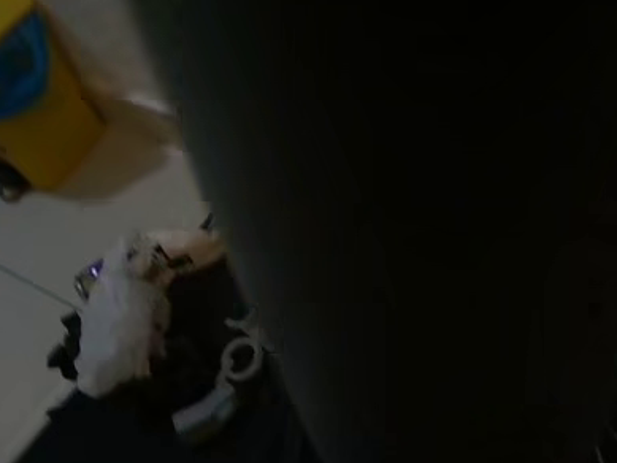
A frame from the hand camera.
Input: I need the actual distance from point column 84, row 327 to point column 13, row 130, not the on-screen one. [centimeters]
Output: 34.7 cm
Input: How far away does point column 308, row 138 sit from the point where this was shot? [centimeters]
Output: 4.5 cm
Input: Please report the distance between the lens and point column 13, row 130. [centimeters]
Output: 86.6 cm
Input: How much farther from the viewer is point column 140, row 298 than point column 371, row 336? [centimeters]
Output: 62.4 cm
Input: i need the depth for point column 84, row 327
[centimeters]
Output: 64.8 cm
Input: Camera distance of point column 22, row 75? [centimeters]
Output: 83.7 cm
